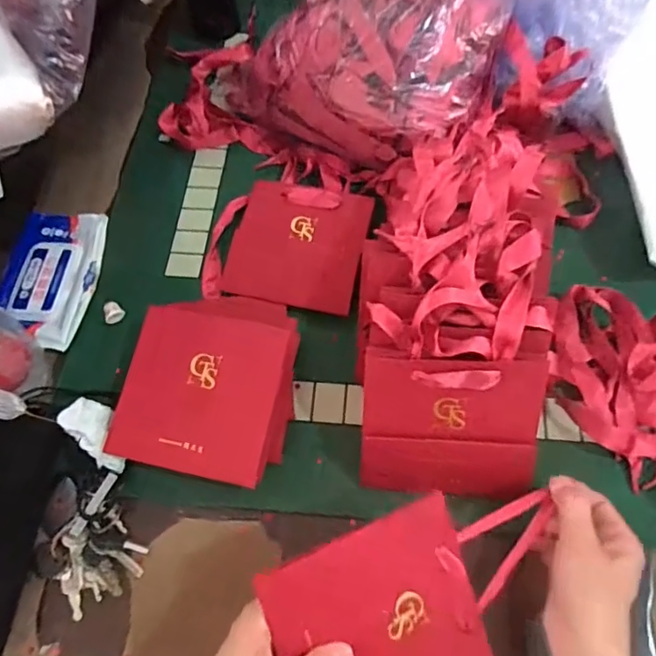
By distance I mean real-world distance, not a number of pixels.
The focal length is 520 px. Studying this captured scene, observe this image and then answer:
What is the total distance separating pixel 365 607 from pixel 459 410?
0.160m

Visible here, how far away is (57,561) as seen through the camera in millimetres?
441

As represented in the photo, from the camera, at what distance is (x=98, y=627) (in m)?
0.435

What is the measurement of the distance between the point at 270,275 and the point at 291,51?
24.2 cm

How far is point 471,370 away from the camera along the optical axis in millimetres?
394

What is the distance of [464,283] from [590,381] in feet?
0.580

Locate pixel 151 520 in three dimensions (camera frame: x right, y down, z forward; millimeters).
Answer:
(-159, 173, 466)

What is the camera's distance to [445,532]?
14.17 inches

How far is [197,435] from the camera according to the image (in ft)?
1.476

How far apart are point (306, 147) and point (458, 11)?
0.672ft

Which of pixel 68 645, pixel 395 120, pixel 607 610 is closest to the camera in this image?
pixel 607 610

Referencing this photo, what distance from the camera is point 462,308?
0.400 m

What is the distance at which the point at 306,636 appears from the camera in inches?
13.41

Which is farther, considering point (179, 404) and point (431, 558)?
point (179, 404)

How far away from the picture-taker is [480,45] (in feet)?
1.736

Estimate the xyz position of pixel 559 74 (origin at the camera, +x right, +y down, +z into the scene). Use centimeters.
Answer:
(23.9, -26.2, 53.3)

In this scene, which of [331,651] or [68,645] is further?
[68,645]

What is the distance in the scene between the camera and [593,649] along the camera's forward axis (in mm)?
326

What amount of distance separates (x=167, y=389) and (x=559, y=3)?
558mm

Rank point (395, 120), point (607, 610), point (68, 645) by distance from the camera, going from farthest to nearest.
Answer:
point (395, 120)
point (68, 645)
point (607, 610)

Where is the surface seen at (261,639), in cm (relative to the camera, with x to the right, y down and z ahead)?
(-4.1, 19.5, 32.4)

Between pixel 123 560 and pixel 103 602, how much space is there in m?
0.036

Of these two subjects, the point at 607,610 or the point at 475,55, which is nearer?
the point at 607,610
